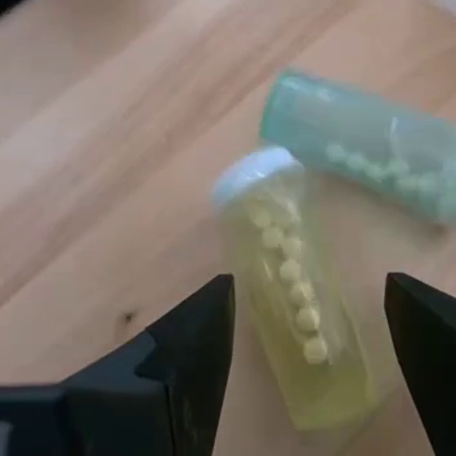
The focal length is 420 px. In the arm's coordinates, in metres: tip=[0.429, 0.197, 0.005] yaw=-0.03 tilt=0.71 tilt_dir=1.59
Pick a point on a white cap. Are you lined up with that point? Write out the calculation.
White cap: pixel (271, 160)
Going straight down, the gripper lands at: (317, 294)
Error right in the image ≈ -0.012 m
Error up in the image ≈ 0.036 m
Image right, in the arm's axes = (cos(yaw), sin(yaw)) = (cos(-0.03), sin(-0.03)) = (1.000, -0.030)
Image up, in the arm's axes = (-sin(yaw), cos(yaw)) = (0.030, 1.000)
Move = error right × image right + error up × image up = -0.012 × (1.000, -0.030) + 0.036 × (0.030, 1.000) = (-0.011, 0.036) m
New position = tip + move = (0.429, 0.197) + (-0.011, 0.036) = (0.418, 0.233) m
Length of the move = √((-0.011)² + 0.036²) = 0.038 m
Lined up (within 0.02 m)? 0.038 ≥ 0.02, so no
